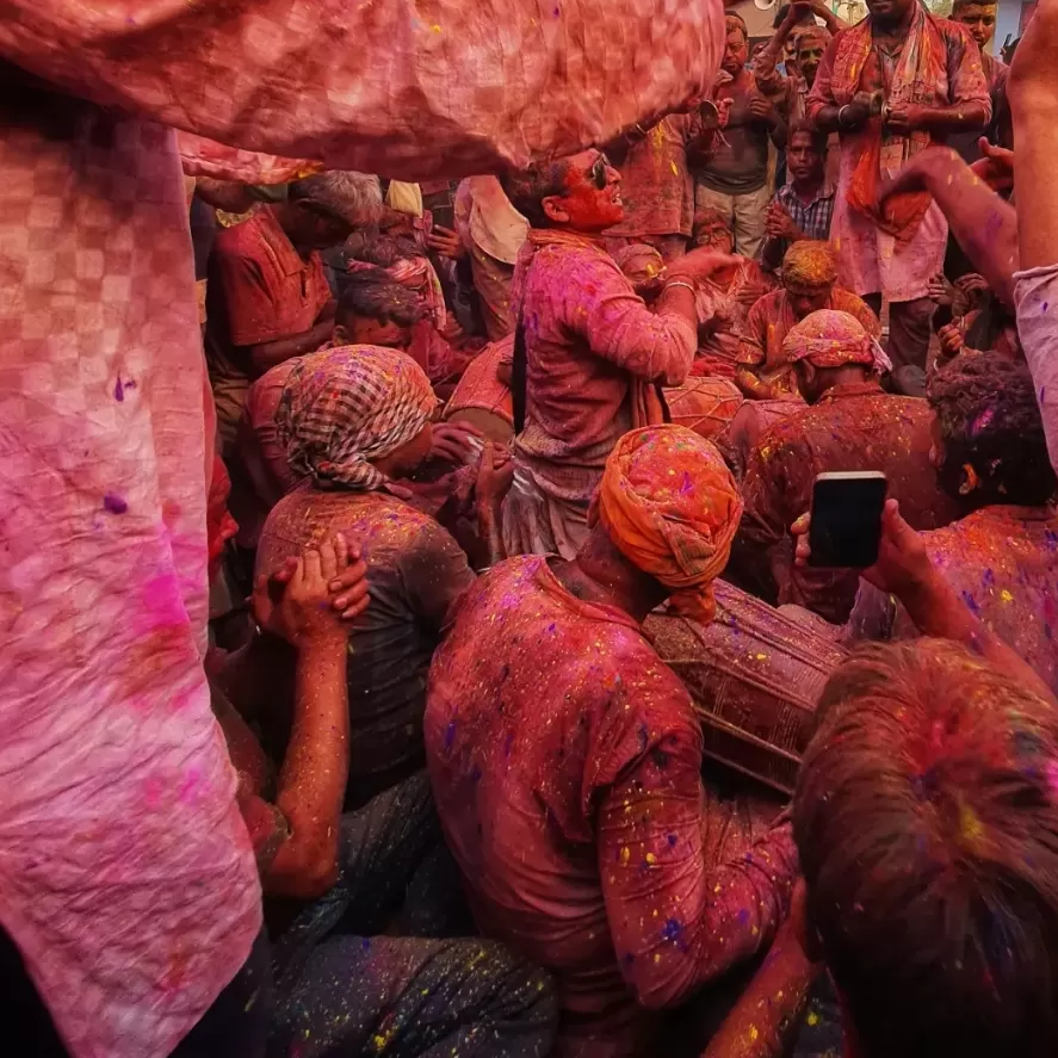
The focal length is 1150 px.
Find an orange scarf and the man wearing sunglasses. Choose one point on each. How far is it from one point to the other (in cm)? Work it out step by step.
Orange scarf: pixel (901, 94), depth ≈ 342.6 cm
Man wearing sunglasses: pixel (880, 135), depth ≈ 350.0 cm
Offset across the image ≈ 11.6 cm
Depth offset = 350.0 - 342.6 = 7.4 cm
Distance = √(offset across the image² + depth offset²) = √(11.6² + 7.4²) = 13.8 cm
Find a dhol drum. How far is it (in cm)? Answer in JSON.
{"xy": [750, 679], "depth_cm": 158.4}
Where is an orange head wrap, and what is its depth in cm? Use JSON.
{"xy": [672, 513], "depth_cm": 129.6}
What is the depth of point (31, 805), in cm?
73.9
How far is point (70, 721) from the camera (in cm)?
74.5
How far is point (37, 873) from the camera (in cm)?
74.2
